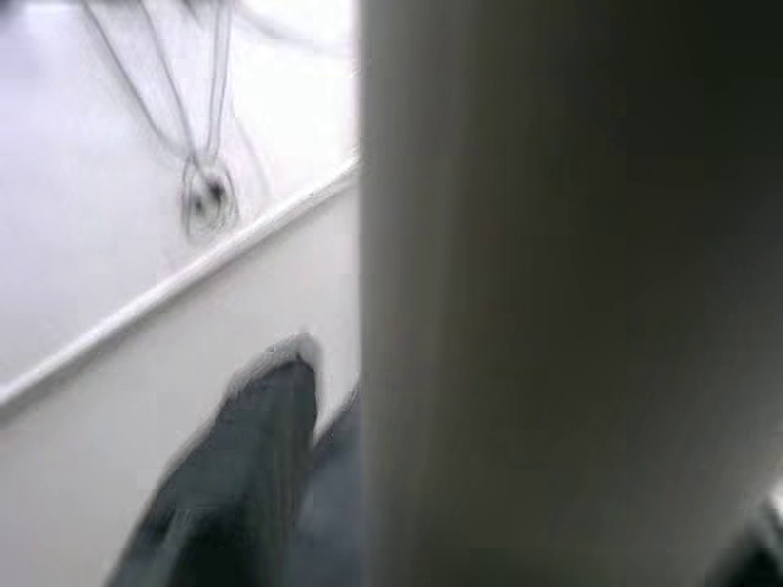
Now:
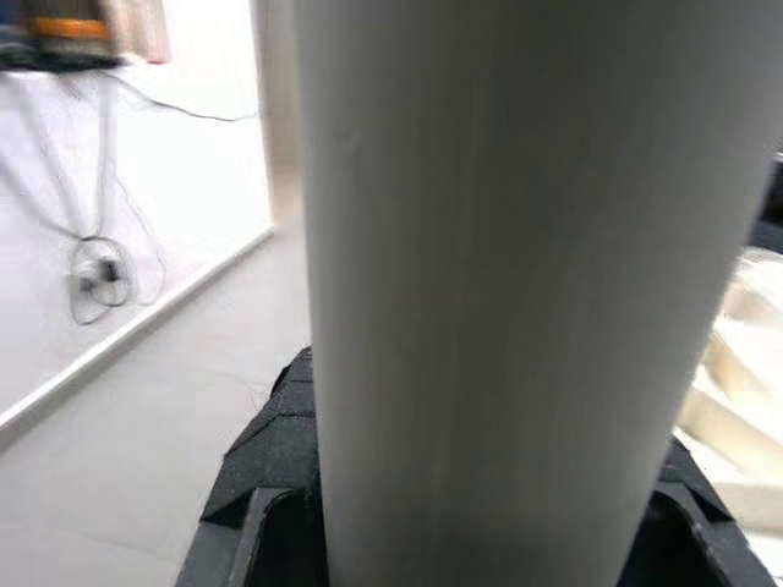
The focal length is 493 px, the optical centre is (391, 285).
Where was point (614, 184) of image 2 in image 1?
out of view
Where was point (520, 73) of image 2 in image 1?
out of view
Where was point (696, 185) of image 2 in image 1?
out of view
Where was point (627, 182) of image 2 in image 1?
out of view
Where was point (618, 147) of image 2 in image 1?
out of view
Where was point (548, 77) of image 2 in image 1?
out of view
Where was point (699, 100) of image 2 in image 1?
out of view
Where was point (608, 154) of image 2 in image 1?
out of view
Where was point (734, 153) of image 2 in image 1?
out of view
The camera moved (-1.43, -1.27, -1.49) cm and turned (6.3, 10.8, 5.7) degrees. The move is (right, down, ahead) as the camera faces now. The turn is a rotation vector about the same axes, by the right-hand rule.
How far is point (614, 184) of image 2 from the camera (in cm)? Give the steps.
Same point in image 1: out of view, so can't triangulate
Depth ≈ 4.7 cm
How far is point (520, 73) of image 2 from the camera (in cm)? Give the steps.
Same point in image 1: out of view, so can't triangulate
Depth ≈ 4.4 cm
